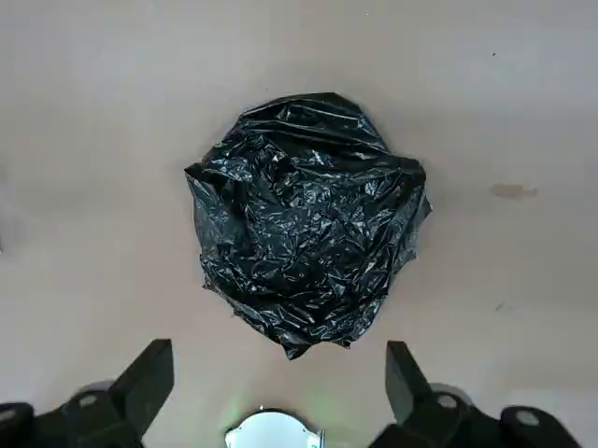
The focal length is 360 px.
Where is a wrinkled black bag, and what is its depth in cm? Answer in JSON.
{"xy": [310, 214], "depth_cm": 54.4}
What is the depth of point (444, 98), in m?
0.486
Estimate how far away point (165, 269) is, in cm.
59.5
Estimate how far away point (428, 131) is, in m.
0.502
